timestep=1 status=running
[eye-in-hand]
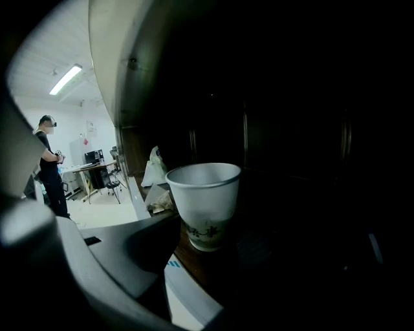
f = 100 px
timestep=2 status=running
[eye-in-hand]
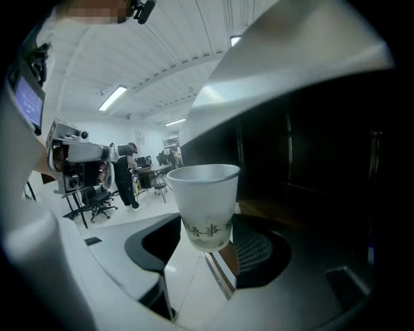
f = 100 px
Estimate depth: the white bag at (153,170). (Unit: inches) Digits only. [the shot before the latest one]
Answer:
10.3
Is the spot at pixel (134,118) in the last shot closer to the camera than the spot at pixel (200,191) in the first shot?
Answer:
No.
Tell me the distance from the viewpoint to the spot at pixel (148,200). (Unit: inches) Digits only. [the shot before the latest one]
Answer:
6.5
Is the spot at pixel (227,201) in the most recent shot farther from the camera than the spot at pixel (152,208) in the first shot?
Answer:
No.
